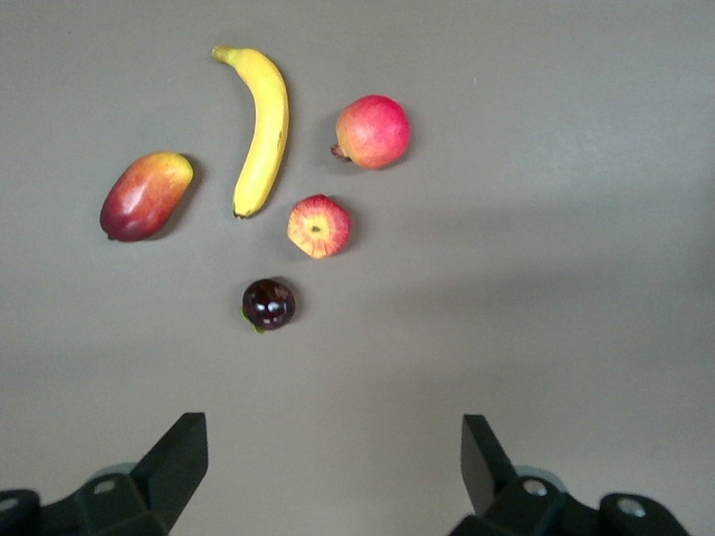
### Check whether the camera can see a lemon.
No.

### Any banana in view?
Yes.

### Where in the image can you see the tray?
I can't spot any tray.

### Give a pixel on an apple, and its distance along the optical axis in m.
(318, 226), 0.457 meters

